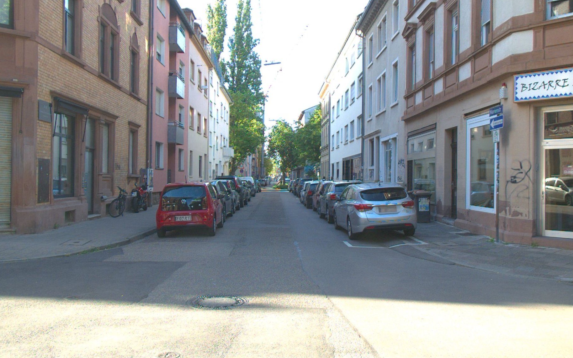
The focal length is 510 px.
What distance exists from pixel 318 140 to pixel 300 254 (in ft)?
191

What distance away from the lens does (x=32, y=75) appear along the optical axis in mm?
12870

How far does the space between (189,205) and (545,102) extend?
928 cm

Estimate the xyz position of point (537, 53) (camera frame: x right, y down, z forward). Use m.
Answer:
(5.85, -2.79, 11.70)

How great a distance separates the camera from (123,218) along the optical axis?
18619mm

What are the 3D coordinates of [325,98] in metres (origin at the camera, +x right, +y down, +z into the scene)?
(4.55, -8.87, 58.66)

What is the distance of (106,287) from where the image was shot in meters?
7.12

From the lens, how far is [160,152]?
28.2m

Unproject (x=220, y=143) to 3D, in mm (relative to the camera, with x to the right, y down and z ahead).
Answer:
(-7407, -3811, 56574)

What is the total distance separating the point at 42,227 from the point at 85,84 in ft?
17.0

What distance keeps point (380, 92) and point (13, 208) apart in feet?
68.1

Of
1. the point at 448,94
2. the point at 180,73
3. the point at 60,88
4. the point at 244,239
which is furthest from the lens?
the point at 180,73

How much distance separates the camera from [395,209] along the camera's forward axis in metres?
13.2

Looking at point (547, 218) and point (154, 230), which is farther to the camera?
point (154, 230)

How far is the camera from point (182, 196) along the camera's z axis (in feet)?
46.0

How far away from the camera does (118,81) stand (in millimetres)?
19853

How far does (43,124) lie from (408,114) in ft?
46.4

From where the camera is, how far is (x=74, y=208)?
15418mm

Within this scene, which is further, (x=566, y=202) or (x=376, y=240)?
(x=566, y=202)

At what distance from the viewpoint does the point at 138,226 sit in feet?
52.5

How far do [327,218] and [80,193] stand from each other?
9524 millimetres

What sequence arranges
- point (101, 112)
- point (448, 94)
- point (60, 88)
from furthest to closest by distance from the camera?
point (101, 112) > point (448, 94) > point (60, 88)

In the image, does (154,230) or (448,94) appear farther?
(448,94)
